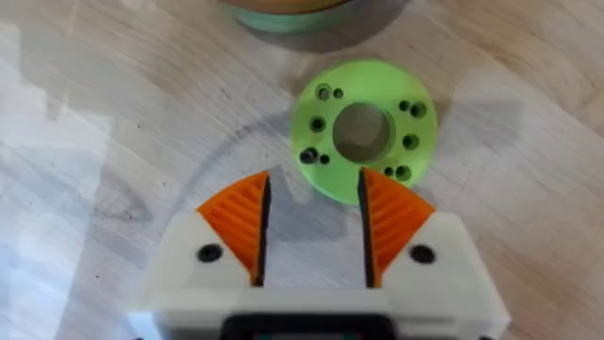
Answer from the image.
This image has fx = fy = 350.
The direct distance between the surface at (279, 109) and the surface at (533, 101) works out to 166 mm.
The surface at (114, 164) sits 236 mm from the camera.
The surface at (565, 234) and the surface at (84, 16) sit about 353 mm from each other.
